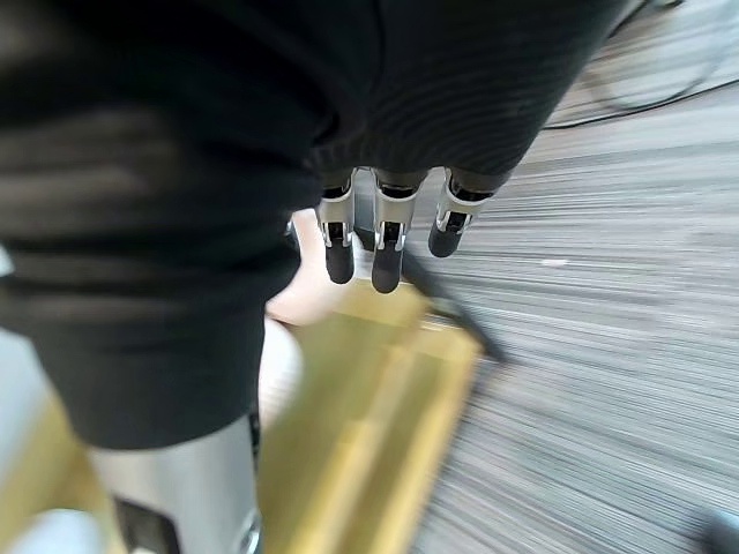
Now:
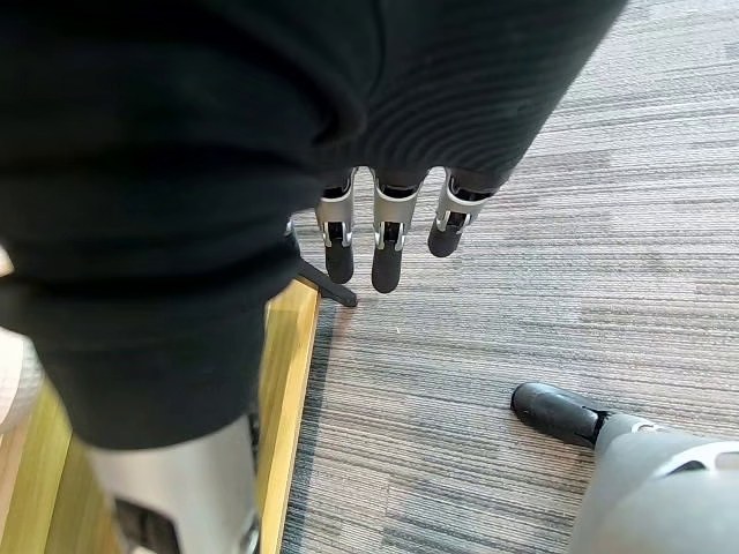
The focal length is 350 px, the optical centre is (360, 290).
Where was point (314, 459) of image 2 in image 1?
[435, 518]
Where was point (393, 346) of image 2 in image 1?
[545, 422]
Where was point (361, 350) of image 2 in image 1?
[507, 416]
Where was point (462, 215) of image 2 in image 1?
on the gripper
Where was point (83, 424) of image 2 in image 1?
on the gripper
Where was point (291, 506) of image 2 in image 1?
out of view
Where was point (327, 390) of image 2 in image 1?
[461, 450]
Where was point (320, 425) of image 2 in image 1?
[447, 483]
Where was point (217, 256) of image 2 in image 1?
on the gripper
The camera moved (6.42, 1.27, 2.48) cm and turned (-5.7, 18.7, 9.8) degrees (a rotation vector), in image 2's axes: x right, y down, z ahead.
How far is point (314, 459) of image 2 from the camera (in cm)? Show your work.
Match in image 1: (435, 518)
Lens distortion: small
Without the rotation = (435, 518) rotated by (5.7, -18.7, -9.8) degrees = (351, 460)
Disparity in x = 351 - 314 = 37 px
Pixels from centre = 351 - 360 = -9 px
Depth = (focal length · move right - pixels from centre · move ahead) / disparity = (350 · 6.42 - (-9) · 2.48) / 37 = (2247 - (-22.32)) / 37 = 2269.32 / 37 = 61.3 cm
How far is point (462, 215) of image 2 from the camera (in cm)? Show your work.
Match in image 1: it moves with the camera, so can't triangulate
Depth ≈ 13.7 cm
